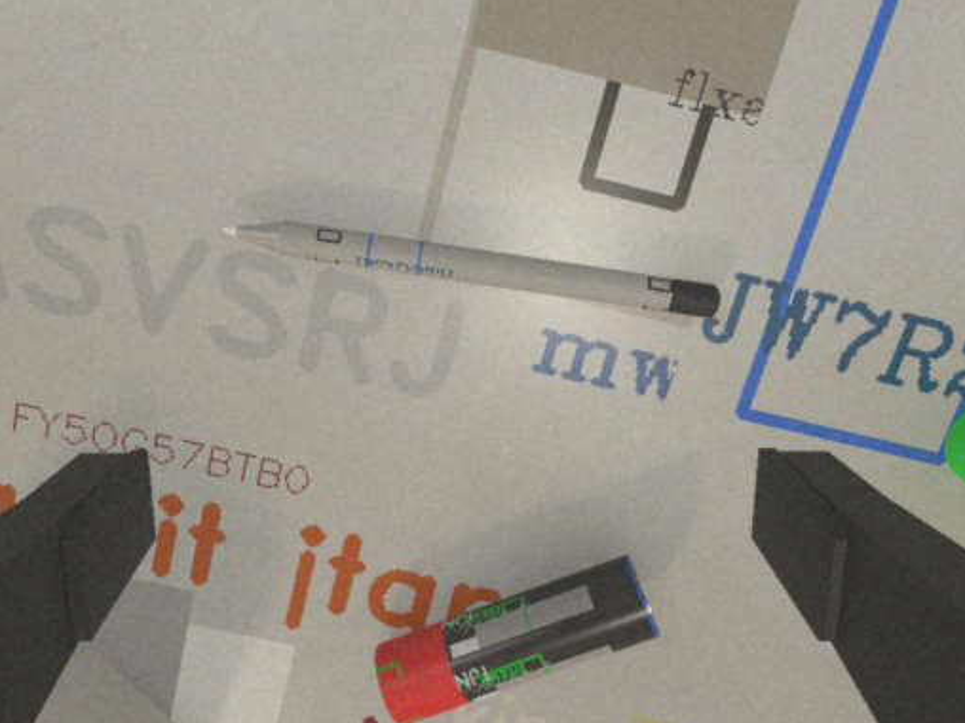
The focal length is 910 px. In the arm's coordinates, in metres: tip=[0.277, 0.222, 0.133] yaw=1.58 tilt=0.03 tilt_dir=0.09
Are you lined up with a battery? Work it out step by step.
Battery: pixel (513, 642)
Where the gripper would land: (449, 278)
Gap right in the picture ≈ 0.015 m
Gap up in the picture ≈ -0.089 m
Picture right, in the arm's axes = (cos(yaw), sin(yaw)) = (cos(1.58), sin(1.58)) = (-0.009, 1.000)
Picture up, in the arm's axes = (-sin(yaw), cos(yaw)) = (-1.000, -0.009)
Move = gap right × picture right + gap up × picture up = 0.015 × (-0.009, 1.000) + (-0.089) × (-1.000, -0.009) = (0.089, 0.016) m
New position = tip + move = (0.277, 0.222) + (0.089, 0.016) = (0.366, 0.238) m
Length of the move = √(0.089² + 0.016²) = 0.090 m
Lined up (within 0.02 m)? 0.090 ≥ 0.02, so no
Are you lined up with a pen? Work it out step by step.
Pen: pixel (483, 268)
Where the gripper would land: (449, 278)
Gap right in the picture ≈ 0.007 m
Gap up in the picture ≈ 0.003 m
Picture right, in the arm's axes = (cos(yaw), sin(yaw)) = (cos(1.58), sin(1.58)) = (-0.009, 1.000)
Picture up, in the arm's axes = (-sin(yaw), cos(yaw)) = (-1.000, -0.009)
Move = gap right × picture right + gap up × picture up = 0.007 × (-0.009, 1.000) + 0.003 × (-1.000, -0.009) = (-0.003, 0.007) m
New position = tip + move = (0.277, 0.222) + (-0.003, 0.007) = (0.274, 0.229) m
Length of the move = √((-0.003)² + 0.007²) = 0.008 m
Lined up (within 0.02 m)? 0.008 < 0.02, so yes
